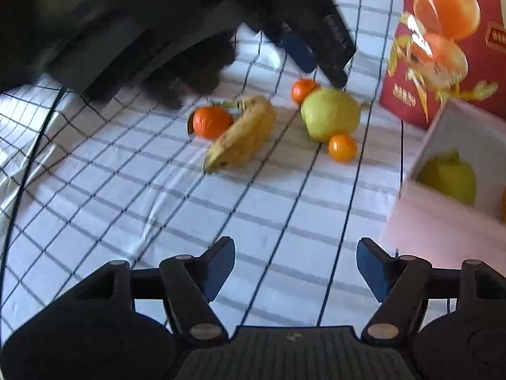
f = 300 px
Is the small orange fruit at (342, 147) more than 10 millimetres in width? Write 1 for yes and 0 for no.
1

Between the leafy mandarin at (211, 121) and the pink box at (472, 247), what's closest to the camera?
the pink box

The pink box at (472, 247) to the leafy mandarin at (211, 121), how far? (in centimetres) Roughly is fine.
27 centimetres

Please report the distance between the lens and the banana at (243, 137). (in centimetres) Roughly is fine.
29 centimetres

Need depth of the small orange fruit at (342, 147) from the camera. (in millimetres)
300 millimetres

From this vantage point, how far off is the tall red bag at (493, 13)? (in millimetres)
250 millimetres

